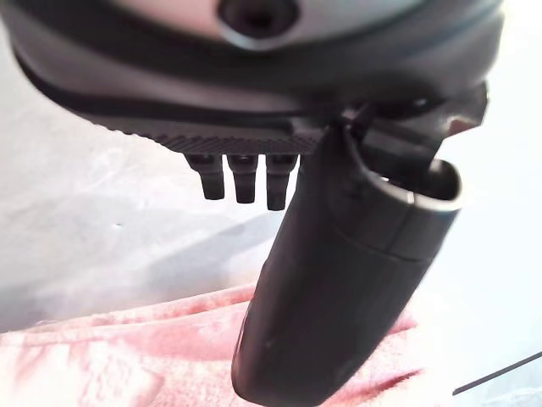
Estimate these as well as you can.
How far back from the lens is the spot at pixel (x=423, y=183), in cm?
Looks like 5.3 centimetres.
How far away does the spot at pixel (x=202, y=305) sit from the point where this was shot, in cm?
Close to 22.3 centimetres.
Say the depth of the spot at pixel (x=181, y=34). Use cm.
4.1 centimetres.
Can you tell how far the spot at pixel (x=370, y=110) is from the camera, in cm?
4.9 centimetres.
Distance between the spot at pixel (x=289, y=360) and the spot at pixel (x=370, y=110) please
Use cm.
Roughly 6.7 centimetres.
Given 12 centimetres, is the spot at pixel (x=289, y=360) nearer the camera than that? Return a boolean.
True
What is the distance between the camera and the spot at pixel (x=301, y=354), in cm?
That's 6.9 centimetres.
